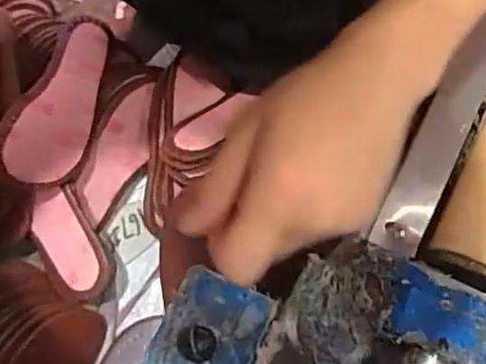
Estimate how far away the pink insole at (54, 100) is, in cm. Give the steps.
Edge pixels: (106, 31), (17, 180)
Real span ~ 17.7 cm
Span in the image = sqrt((106 - 17)**2 + (180 - 31)**2) = 174 px
Focal length ~ 600 px
Depth = focal length * real span / span in the image = 600 * 17.7 / 174 = 61.0 cm
